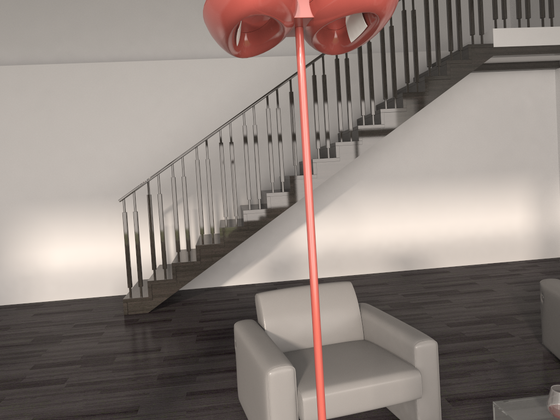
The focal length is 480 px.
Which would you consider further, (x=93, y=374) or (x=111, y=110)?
(x=111, y=110)

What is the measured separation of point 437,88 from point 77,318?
190 inches

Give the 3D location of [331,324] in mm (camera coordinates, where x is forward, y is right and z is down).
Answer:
(3018, 318, 827)

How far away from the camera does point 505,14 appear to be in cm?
573

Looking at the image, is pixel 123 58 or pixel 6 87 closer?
pixel 6 87

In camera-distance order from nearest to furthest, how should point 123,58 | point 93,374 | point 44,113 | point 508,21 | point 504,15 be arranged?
point 93,374 < point 504,15 < point 44,113 < point 123,58 < point 508,21

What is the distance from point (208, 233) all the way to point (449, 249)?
3.35 meters

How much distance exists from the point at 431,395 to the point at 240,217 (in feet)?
13.7

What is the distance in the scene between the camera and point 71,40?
7080 mm

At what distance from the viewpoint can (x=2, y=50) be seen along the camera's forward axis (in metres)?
6.98

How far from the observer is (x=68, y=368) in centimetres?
387

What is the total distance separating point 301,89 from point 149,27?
275 inches

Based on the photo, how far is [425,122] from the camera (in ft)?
21.9

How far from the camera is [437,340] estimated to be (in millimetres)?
3990

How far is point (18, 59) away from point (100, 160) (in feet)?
7.41

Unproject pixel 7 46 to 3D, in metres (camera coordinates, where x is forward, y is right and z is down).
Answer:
(6.99, -3.92, -2.09)

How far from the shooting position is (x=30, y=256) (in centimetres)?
615

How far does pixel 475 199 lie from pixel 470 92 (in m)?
1.49

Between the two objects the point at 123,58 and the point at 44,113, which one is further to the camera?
the point at 123,58

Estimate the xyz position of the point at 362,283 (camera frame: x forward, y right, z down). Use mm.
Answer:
(6120, 1039, 1166)

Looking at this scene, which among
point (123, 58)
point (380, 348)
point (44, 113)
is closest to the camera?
point (380, 348)

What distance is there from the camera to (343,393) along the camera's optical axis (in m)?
2.32

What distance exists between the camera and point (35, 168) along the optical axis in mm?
6123
